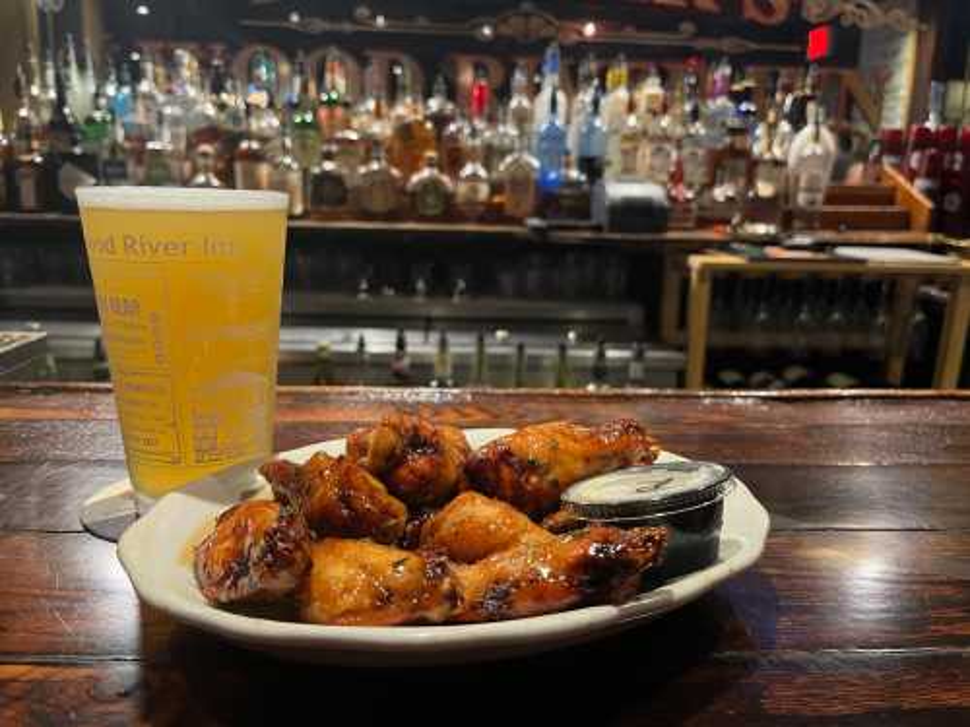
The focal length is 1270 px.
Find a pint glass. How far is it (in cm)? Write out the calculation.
Location: (187, 326)
Edges: (179, 190), (194, 477)
Apparent span = √((194 - 179)² + (477 - 190)²) = 287 px
Physical span ≈ 14.5 cm
Depth = focal length × physical span / apparent span = 1270 × 14.5 / 287 = 64.2 cm
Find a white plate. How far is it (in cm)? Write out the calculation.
Location: (398, 644)
Edges: (125, 568), (742, 568)
Apparent span = 742 - 125 = 617 px
Physical span ≈ 25.1 cm
Depth = focal length × physical span / apparent span = 1270 × 25.1 / 617 = 51.7 cm
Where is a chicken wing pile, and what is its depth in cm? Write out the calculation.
Location: (431, 530)
Edges: (198, 553), (664, 530)
Apparent span = √((664 - 198)² + (553 - 530)²) = 467 px
Physical span ≈ 20.8 cm
Depth = focal length × physical span / apparent span = 1270 × 20.8 / 467 = 56.6 cm
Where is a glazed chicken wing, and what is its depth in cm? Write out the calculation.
Location: (557, 572)
Edges: (458, 598), (662, 547)
Apparent span = √((662 - 458)² + (598 - 547)²) = 210 px
Physical span ≈ 8.6 cm
Depth = focal length × physical span / apparent span = 1270 × 8.6 / 210 = 52.0 cm
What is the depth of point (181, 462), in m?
0.659
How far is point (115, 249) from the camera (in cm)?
63.1
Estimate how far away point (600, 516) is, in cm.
56.3
